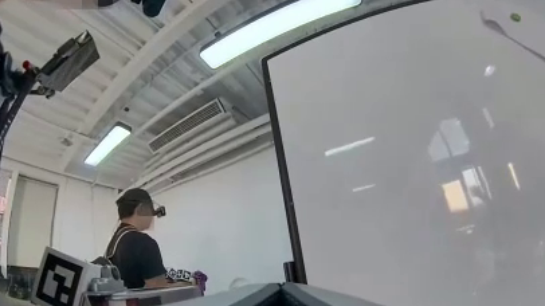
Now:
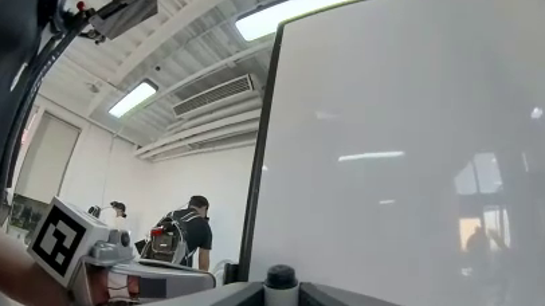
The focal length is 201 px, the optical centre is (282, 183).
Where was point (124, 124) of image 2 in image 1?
[101, 171]
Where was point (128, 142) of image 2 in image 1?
[108, 188]
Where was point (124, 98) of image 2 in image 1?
[98, 146]
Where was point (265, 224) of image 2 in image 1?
[305, 223]
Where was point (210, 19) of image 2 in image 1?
[171, 53]
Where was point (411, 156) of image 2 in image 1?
[394, 151]
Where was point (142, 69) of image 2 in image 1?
[112, 113]
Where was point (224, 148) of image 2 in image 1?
[206, 173]
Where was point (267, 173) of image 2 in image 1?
[295, 186]
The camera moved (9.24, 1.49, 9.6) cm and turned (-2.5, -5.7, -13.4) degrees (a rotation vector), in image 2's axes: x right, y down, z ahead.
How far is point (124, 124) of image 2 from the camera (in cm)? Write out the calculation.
In image 1: (101, 171)
Lens distortion: too large to triangulate
Depth ≈ 300.8 cm
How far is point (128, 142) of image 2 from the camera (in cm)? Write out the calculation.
In image 1: (108, 188)
Lens distortion: too large to triangulate
Depth ≈ 336.8 cm
